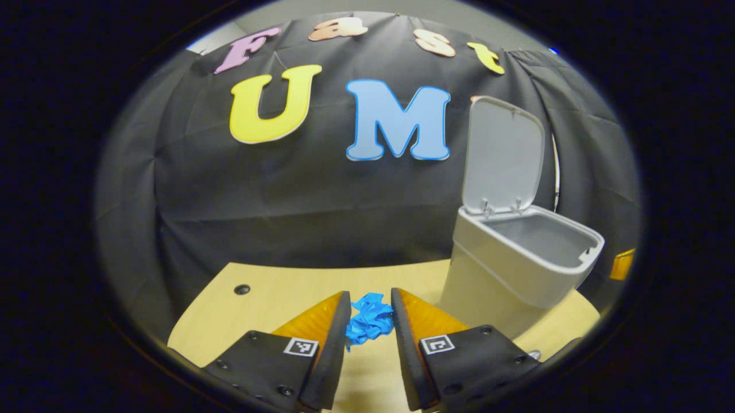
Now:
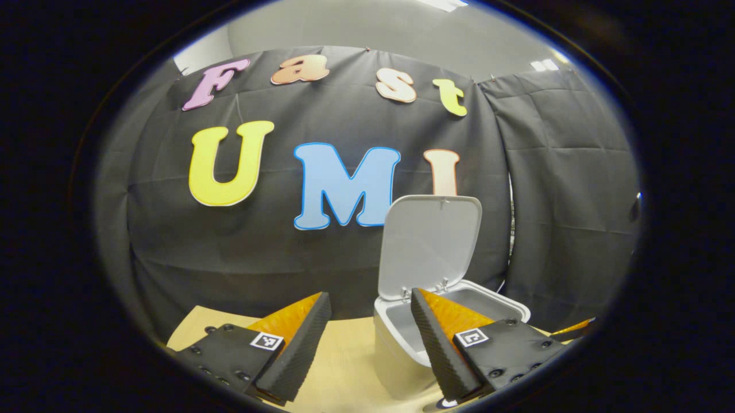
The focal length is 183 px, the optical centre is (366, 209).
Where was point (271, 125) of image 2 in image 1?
[318, 67]
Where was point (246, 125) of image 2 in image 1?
[291, 70]
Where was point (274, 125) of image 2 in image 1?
[321, 67]
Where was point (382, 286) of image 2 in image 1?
[463, 197]
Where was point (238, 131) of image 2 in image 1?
[283, 75]
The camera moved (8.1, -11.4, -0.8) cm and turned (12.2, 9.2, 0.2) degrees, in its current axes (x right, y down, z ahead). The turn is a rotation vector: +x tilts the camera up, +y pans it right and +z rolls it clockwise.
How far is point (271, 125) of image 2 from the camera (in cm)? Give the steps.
Match in image 1: (318, 67)
Lens distortion: too large to triangulate
Depth by eye ≈ 48.5 cm
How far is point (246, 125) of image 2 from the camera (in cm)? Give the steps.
Match in image 1: (291, 70)
Lens distortion: too large to triangulate
Depth by eye ≈ 45.5 cm
